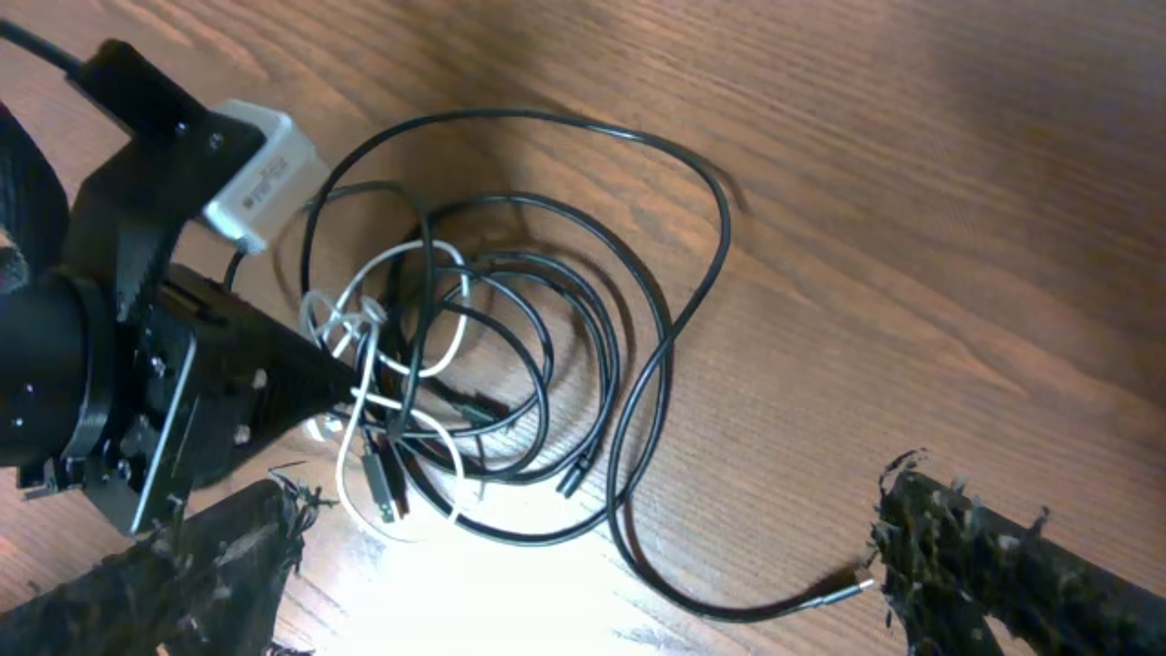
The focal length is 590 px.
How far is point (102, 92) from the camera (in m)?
0.176
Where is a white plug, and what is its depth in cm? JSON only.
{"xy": [274, 184], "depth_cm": 18.6}
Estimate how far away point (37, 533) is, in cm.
36.5
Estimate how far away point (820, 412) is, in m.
0.293
